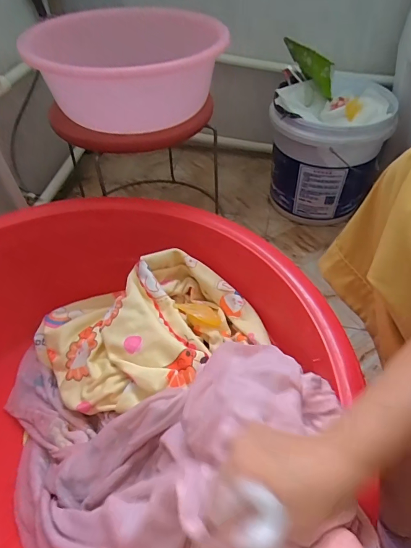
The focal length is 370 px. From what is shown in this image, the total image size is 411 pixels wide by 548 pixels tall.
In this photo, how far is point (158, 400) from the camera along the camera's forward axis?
455mm

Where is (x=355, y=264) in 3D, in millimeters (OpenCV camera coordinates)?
(189, -12, 465)

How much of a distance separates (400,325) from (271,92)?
0.791 metres

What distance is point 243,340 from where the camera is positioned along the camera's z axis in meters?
0.545

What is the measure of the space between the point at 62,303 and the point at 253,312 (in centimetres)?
35.3

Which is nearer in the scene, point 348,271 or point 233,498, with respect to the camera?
point 233,498

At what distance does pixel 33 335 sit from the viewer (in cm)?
66.0

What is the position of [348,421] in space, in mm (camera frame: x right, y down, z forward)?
(105, 107, 269)

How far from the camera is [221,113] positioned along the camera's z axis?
102.4cm

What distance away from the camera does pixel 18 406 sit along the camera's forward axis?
585mm

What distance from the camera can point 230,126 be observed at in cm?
104.6

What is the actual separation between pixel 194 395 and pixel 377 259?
9.14 inches

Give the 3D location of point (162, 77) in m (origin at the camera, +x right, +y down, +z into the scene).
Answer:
(-0.058, -0.268, 0.505)

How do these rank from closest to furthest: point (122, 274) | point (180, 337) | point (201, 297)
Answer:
1. point (180, 337)
2. point (201, 297)
3. point (122, 274)

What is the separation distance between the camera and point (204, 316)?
551mm

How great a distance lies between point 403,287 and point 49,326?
535 millimetres

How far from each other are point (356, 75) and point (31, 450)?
0.983 m

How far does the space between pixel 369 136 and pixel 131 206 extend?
477 mm

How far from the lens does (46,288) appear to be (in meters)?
0.656

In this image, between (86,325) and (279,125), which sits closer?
(86,325)

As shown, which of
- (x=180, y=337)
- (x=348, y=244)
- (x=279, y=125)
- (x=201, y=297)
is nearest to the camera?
(x=348, y=244)

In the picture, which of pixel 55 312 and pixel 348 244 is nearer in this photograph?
pixel 348 244

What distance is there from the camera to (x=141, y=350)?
20.27 inches
